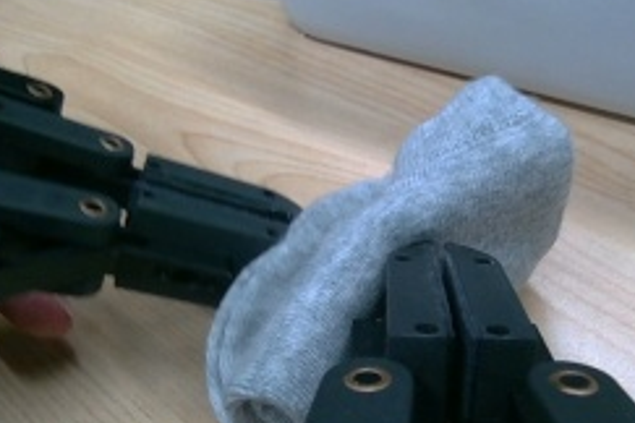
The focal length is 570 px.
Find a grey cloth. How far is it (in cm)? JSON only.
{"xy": [474, 186], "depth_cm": 8.9}
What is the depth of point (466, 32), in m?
0.181
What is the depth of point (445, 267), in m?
0.087
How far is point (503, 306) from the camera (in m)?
0.076
